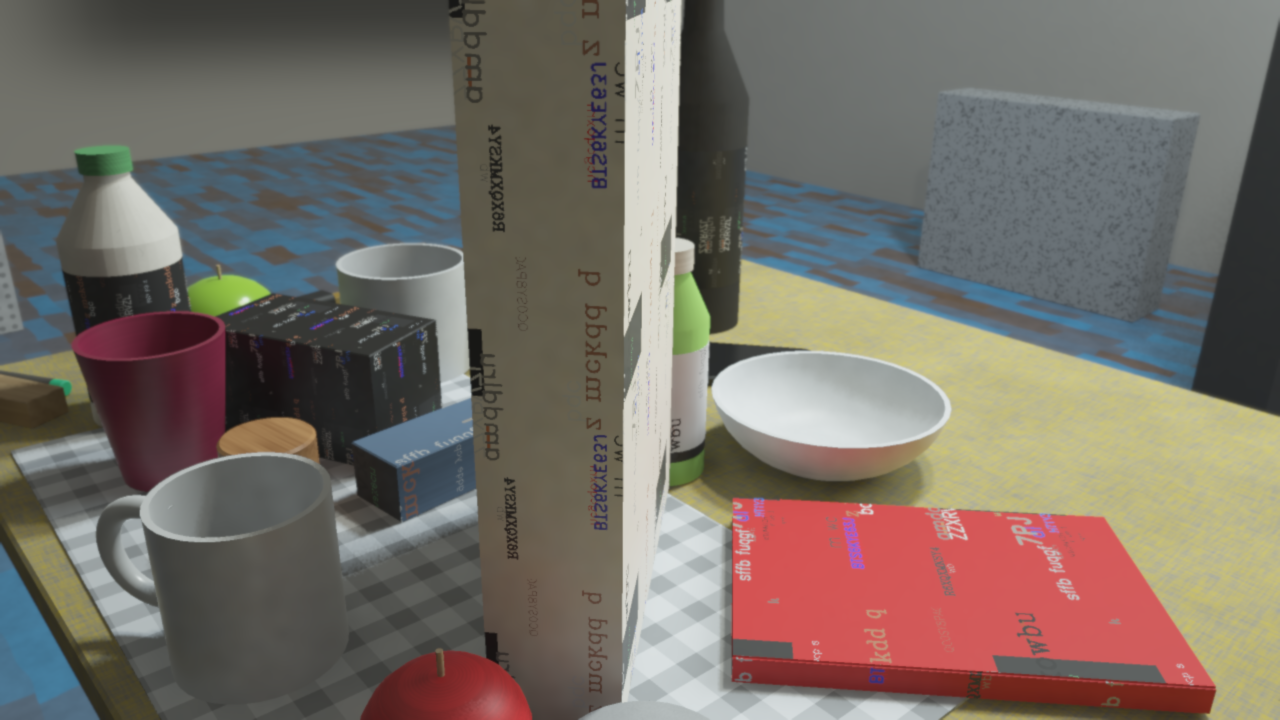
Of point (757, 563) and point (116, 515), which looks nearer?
point (116, 515)

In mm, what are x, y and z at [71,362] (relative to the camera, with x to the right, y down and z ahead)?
(-428, 2, 753)

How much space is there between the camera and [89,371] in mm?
537

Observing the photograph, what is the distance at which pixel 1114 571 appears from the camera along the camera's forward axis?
48.4 cm

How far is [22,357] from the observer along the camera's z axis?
7.870 ft

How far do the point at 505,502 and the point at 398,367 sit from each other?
9.90 inches

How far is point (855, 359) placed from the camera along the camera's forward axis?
2.191 ft

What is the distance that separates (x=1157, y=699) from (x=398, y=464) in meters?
0.371

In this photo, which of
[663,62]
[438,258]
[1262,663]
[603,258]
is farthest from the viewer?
[438,258]

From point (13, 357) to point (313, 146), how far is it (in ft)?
9.345

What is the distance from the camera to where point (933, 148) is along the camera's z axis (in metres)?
3.029

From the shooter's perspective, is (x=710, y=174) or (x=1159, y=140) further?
(x=1159, y=140)

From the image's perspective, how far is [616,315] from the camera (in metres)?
0.334

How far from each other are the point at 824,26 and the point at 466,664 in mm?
4085

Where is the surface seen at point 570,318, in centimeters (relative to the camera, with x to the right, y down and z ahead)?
(-2.3, -1.4, 33.6)

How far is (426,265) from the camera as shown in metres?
0.766

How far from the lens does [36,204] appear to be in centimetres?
383.1
